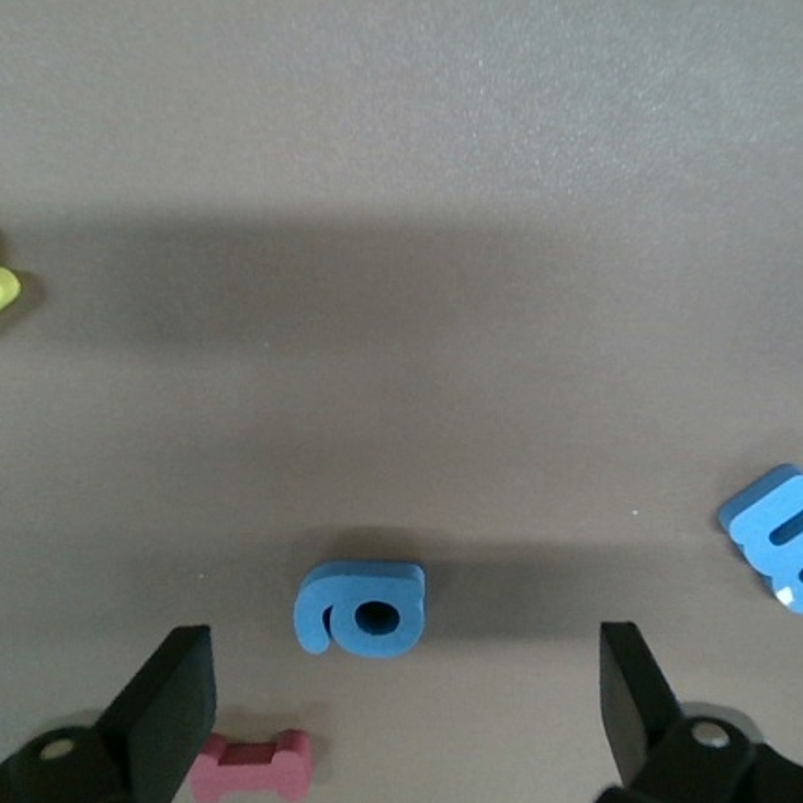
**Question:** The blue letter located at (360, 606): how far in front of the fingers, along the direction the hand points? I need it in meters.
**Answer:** Approximately 0.022 meters.

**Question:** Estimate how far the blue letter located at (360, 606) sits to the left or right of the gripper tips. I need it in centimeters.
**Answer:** 1.3 centimeters to the left.

